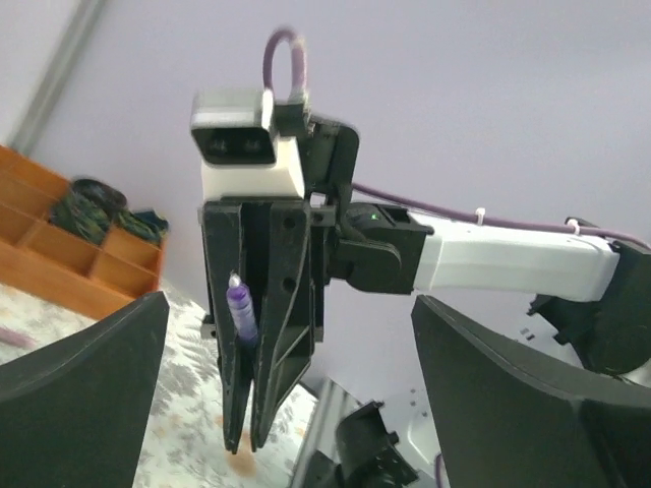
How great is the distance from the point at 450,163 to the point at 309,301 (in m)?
0.539

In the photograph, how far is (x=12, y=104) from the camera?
743 millimetres

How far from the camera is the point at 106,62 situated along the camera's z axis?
764 mm

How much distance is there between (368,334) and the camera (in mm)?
786

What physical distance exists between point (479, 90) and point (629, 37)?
20.9cm

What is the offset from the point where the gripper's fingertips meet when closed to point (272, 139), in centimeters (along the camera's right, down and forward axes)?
(-1.6, -7.4, 7.6)

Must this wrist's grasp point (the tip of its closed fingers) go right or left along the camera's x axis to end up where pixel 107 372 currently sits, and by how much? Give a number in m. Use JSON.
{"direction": "left", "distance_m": 0.039}

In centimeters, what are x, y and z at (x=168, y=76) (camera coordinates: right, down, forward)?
(-27.8, -29.5, 75.5)

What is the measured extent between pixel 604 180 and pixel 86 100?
887 mm

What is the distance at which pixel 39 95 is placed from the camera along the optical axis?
2.532ft

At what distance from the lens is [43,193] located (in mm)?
607

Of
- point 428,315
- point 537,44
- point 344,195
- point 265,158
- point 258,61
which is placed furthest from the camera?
point 258,61

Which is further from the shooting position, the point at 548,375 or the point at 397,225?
the point at 397,225

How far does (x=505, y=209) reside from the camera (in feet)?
2.359

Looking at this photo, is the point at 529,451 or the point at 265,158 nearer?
the point at 529,451

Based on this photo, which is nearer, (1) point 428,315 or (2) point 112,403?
(2) point 112,403

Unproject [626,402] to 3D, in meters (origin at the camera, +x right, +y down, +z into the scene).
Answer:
(0.042, 0.022, 0.063)

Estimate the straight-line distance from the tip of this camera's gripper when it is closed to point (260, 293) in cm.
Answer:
10.1

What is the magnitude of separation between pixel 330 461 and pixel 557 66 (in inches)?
25.90

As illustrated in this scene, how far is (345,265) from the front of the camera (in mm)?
325

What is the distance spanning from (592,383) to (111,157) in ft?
2.821

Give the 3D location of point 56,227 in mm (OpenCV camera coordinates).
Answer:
(-357, -22, 556)

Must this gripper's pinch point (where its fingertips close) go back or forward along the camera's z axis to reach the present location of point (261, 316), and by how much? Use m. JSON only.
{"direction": "forward", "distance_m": 0.075}

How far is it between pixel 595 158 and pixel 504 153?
0.432 feet

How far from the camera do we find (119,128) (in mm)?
780

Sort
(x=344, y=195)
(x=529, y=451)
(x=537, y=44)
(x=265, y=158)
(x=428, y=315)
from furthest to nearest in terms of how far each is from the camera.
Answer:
(x=537, y=44) → (x=344, y=195) → (x=265, y=158) → (x=428, y=315) → (x=529, y=451)

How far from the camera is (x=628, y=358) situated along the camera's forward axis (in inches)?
16.11
